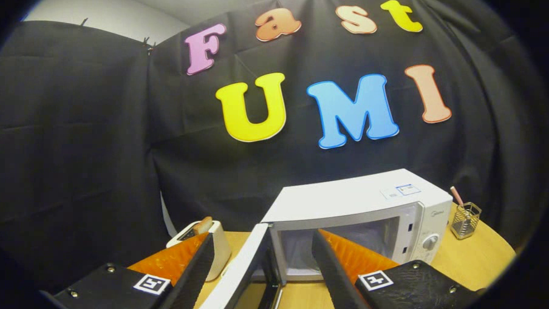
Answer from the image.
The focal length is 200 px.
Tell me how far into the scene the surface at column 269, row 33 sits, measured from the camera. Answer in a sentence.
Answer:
The surface at column 269, row 33 appears at a camera distance of 79.5 centimetres.
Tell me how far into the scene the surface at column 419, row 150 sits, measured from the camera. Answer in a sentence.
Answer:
The surface at column 419, row 150 appears at a camera distance of 65.4 centimetres.
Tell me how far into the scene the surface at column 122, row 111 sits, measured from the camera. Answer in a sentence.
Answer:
The surface at column 122, row 111 appears at a camera distance of 76.2 centimetres.
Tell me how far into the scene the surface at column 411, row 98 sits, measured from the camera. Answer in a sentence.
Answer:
The surface at column 411, row 98 appears at a camera distance of 64.6 centimetres.
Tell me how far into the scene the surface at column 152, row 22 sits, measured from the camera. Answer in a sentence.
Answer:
The surface at column 152, row 22 appears at a camera distance of 107.3 centimetres.
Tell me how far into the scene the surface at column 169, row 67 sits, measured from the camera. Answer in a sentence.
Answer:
The surface at column 169, row 67 appears at a camera distance of 93.6 centimetres.
